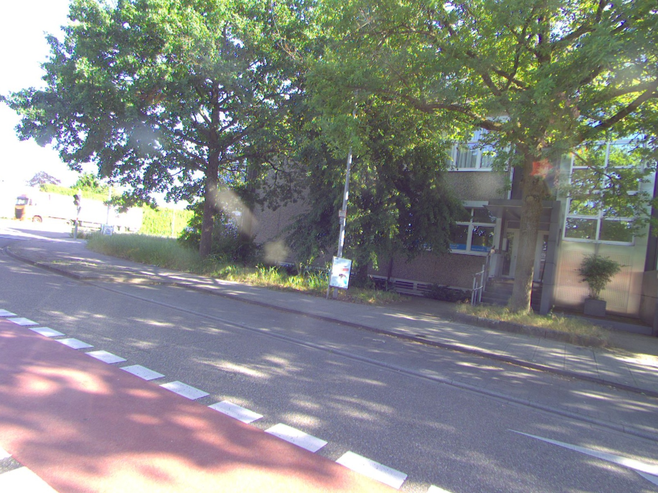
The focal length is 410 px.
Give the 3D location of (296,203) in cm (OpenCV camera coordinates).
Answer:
(-178, -229, 2246)

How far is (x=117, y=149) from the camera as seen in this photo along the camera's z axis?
17509 millimetres

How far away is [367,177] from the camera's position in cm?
1447

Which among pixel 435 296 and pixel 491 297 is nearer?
pixel 491 297

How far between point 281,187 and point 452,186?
28.9 feet

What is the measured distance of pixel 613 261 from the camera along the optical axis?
46.5 ft

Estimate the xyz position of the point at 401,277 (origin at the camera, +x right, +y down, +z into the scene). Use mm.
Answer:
(3651, 1492, 20467)

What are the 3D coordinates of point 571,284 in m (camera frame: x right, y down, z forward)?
(9.88, 1.50, 16.63)

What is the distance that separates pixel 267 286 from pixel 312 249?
2.16 m

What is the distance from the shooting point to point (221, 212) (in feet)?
75.6

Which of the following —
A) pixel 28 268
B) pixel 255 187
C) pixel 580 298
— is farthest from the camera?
pixel 255 187

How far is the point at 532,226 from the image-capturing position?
10446 millimetres

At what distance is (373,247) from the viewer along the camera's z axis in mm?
13922

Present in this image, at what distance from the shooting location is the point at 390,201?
14391mm

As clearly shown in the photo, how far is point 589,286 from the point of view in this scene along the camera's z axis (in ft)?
53.5

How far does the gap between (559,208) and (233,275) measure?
1149 centimetres

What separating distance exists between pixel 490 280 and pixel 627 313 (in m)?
5.07

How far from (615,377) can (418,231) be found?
881 cm

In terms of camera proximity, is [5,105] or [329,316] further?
[5,105]

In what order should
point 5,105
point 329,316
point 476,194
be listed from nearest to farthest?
point 329,316
point 5,105
point 476,194

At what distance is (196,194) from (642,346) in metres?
19.7

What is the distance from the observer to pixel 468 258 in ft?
62.0

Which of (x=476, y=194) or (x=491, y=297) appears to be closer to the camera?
(x=491, y=297)
